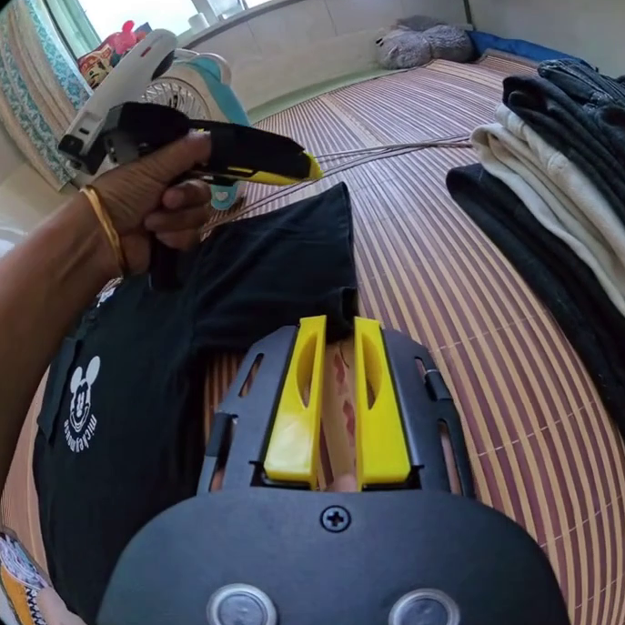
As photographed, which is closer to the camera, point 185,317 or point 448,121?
point 185,317

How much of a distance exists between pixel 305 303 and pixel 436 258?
18.6 cm

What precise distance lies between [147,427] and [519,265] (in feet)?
1.943

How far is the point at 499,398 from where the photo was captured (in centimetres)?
20.2

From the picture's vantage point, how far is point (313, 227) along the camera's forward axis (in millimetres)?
434

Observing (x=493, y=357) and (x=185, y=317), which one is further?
(x=185, y=317)

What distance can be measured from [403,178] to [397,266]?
0.732ft

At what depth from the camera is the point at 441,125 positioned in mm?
520

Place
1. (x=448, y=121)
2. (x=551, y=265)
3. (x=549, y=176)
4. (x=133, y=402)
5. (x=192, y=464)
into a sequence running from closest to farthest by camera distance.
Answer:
(x=549, y=176) → (x=551, y=265) → (x=192, y=464) → (x=133, y=402) → (x=448, y=121)

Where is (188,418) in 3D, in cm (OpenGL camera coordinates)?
(-17.8, -14.8, -32.4)

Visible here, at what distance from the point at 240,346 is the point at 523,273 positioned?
1.240 feet

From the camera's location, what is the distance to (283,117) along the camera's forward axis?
1.057 m

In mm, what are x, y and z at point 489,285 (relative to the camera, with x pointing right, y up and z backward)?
(216, 35, -265)

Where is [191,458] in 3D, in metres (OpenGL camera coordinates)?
(-0.169, -0.194, -0.295)

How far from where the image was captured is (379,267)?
0.343 meters

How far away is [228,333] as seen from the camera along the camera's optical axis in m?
0.355

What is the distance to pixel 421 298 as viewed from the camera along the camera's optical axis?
0.293 metres

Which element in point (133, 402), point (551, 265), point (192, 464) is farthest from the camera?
point (133, 402)

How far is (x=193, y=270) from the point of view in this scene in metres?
0.480

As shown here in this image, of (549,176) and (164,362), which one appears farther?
(164,362)

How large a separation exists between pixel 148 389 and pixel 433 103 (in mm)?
1097

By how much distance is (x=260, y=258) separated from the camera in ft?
1.438

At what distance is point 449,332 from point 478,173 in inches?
10.01
